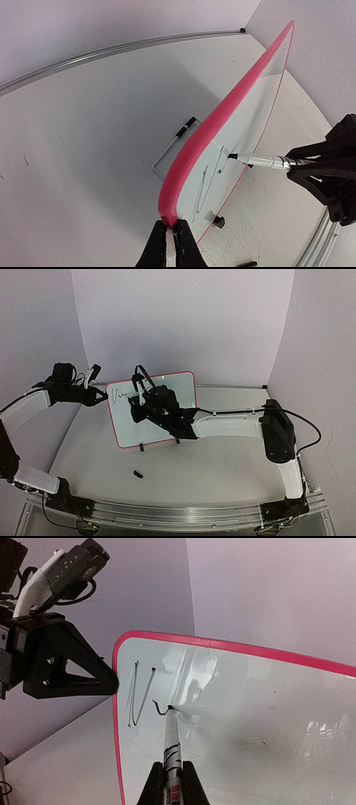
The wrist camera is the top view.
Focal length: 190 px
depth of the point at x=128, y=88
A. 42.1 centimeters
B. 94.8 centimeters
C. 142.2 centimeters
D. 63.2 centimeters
A
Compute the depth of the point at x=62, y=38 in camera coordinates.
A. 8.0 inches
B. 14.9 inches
B
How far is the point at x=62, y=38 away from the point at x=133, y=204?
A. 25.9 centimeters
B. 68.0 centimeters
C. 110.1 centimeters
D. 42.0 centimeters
D
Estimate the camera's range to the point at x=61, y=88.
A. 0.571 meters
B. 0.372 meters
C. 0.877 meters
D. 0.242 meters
B
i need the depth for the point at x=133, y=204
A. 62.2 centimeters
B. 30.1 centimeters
B
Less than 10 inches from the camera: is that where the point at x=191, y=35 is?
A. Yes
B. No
B
